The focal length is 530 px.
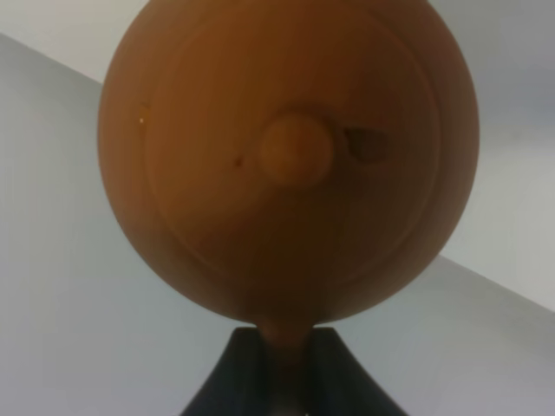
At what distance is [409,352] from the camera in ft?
1.05

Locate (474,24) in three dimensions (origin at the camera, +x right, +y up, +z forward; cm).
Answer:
(7.1, 6.5, 19.0)

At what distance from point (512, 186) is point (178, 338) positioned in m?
0.20

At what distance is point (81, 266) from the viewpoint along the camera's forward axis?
317mm

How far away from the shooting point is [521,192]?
0.24 metres

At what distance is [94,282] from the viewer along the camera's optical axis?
318 millimetres

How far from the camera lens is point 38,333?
317mm

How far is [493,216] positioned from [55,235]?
0.795 feet

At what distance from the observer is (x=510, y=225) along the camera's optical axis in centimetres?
25.7

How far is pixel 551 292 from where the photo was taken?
28.5cm

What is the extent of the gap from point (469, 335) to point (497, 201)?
107 millimetres

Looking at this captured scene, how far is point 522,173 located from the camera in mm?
228

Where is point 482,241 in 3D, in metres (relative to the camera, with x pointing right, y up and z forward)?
(0.107, -0.019, 0.276)

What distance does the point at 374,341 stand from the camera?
1.043 feet

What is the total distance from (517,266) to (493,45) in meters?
0.14

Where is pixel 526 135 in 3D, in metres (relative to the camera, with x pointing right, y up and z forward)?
(0.100, 0.028, 0.213)
